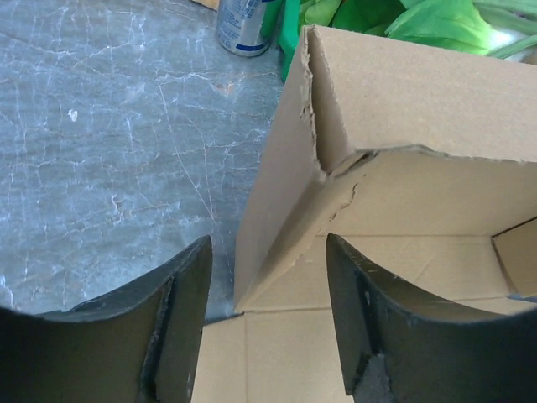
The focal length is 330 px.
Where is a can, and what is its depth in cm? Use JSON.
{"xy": [247, 21], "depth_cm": 27.0}
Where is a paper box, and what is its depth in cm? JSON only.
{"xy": [401, 147], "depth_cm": 8.9}
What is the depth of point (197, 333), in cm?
11.9
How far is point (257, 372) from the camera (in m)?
0.239
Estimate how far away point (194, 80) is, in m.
0.293
